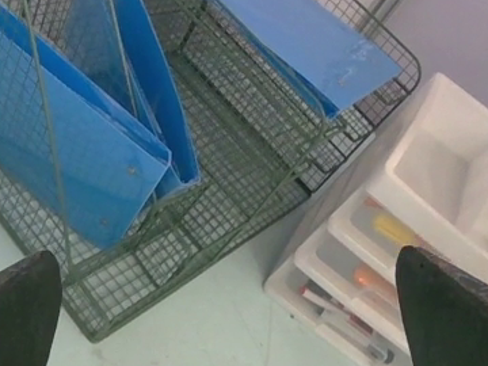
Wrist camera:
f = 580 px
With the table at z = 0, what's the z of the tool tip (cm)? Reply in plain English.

The drop is 39.6 cm.

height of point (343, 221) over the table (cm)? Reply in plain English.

It's 14.9 cm up.

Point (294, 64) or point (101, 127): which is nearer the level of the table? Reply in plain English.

It's point (101, 127).

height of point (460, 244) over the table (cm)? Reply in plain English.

Its height is 22.2 cm.

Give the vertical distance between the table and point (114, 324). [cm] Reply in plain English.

It's 0.0 cm up.

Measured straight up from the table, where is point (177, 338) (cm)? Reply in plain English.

Its height is 0.0 cm.

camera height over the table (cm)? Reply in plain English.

It's 50.7 cm up.

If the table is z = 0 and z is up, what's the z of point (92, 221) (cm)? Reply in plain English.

It's 3.4 cm up.

